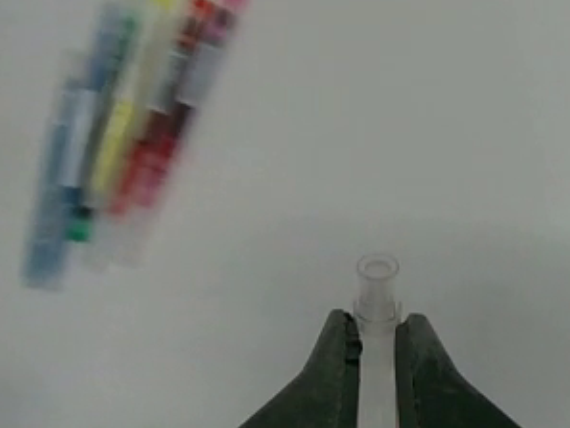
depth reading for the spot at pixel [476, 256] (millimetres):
302
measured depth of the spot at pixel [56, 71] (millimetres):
401
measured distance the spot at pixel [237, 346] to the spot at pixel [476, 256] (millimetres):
116
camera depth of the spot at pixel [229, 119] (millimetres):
357
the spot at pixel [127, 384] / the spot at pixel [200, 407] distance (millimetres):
40
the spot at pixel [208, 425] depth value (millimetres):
347
